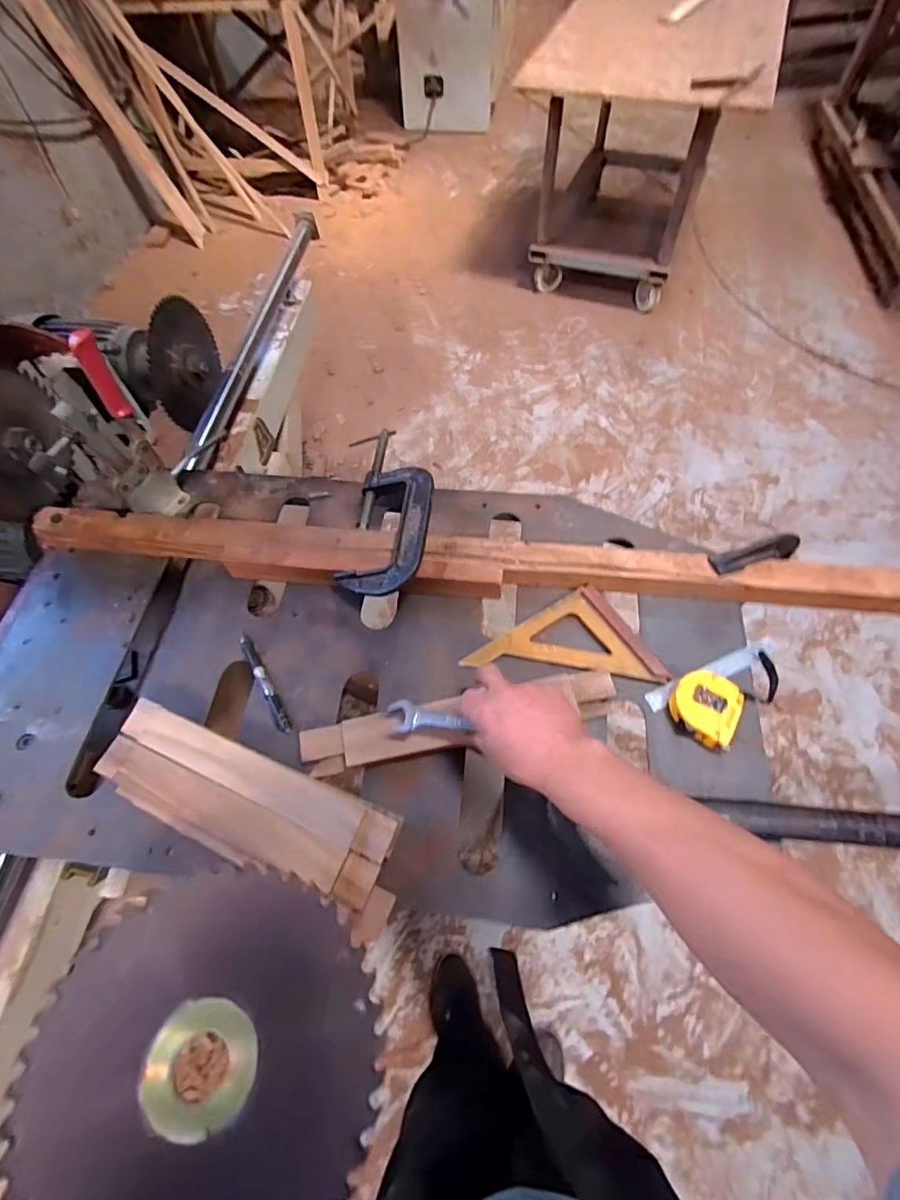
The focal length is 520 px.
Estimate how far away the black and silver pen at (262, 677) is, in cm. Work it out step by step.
Opposite edges: (242, 634), (288, 733)
Physical span across the view ≈ 12.6 cm
Span in pixels = √((288 - 242)² + (733 - 634)²) = 109 px
Depth = focal length · physical span / span in pixels = 520 · 12.6 / 109 = 60.1 cm
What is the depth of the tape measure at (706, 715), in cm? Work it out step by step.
Opposite edges: (668, 695), (740, 724)
Physical span across the view ≈ 8.2 cm
Span in pixels = √((740 - 668)² + (724 - 695)²) = 78 px
Depth = focal length · physical span / span in pixels = 520 · 8.2 / 78 = 54.7 cm
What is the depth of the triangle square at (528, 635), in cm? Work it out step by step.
Opposite edges: (462, 659), (669, 677)
Physical span across the view ≈ 24.5 cm
Span in pixels = √((669 - 462)² + (677 - 659)²) = 208 px
Depth = focal length · physical span / span in pixels = 520 · 24.5 / 208 = 61.2 cm
